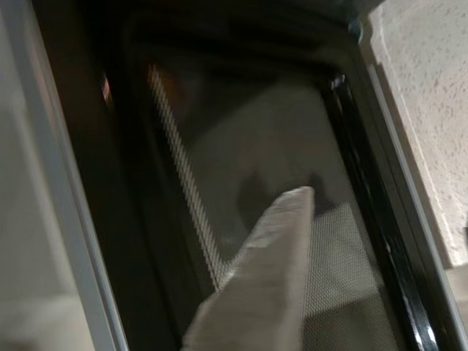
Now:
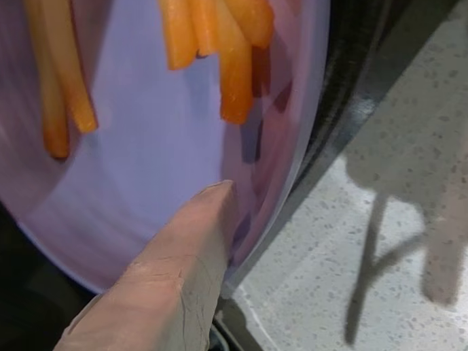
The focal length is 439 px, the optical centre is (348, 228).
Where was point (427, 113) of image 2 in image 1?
out of view
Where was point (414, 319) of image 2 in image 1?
out of view
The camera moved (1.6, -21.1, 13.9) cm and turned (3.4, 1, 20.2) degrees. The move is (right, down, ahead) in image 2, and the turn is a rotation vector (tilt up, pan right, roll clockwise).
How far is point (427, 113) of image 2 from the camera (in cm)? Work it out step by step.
In image 1: out of view, so can't triangulate
Depth ~ 16.5 cm
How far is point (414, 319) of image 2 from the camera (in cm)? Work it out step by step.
In image 1: out of view, so can't triangulate
Depth ~ 20.0 cm
